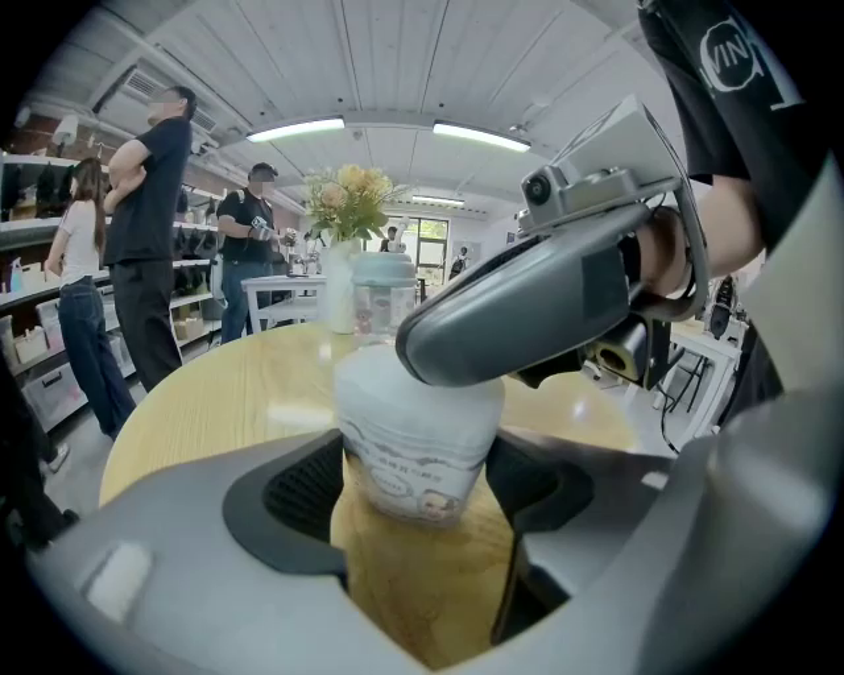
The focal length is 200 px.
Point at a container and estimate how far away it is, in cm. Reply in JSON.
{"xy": [383, 277], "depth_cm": 25.3}
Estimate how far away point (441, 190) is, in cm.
394.7
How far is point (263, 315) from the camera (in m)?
1.166
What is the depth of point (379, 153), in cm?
270.8
